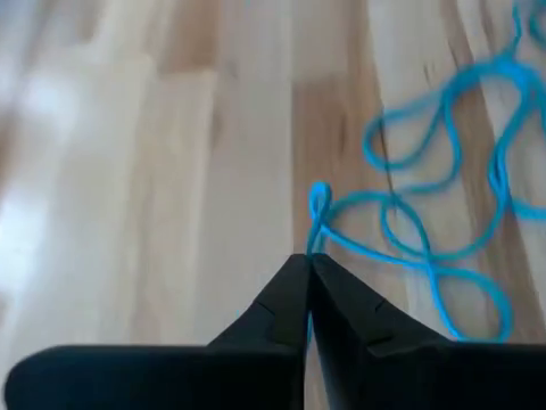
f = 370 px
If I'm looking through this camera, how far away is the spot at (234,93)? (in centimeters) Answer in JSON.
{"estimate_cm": 19.9}
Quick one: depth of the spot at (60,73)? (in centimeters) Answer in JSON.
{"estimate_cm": 24.3}
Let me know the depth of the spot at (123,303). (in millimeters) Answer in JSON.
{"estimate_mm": 165}
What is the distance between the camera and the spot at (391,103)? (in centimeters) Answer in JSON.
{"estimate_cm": 17.2}
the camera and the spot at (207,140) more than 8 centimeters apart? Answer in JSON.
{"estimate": true}
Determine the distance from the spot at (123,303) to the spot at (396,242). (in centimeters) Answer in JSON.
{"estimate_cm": 12.1}
